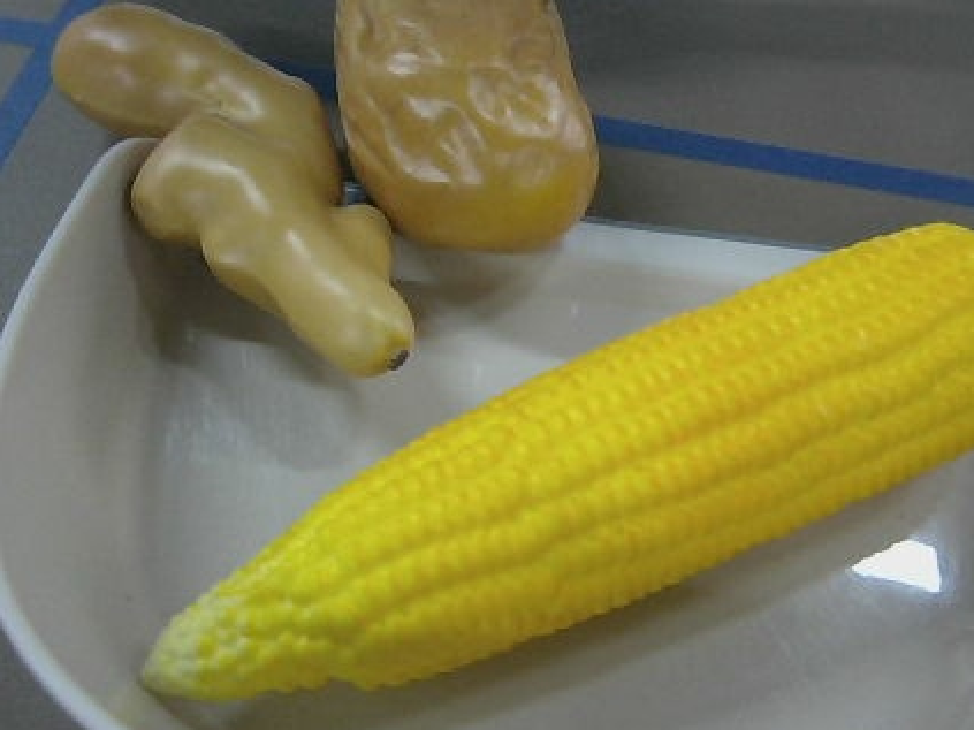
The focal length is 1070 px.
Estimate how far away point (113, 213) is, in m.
0.24
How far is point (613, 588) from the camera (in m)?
0.19
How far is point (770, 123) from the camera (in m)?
0.30
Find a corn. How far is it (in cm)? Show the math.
Location: (763, 408)
Opposite edges: (581, 358), (679, 580)
Apparent size = sqrt((679 - 581)^2 + (580 - 358)^2) = 243 px
Real size ≈ 4.5 cm
Depth = focal length * real size / apparent size = 1070 * 4.5 / 243 = 19.8 cm
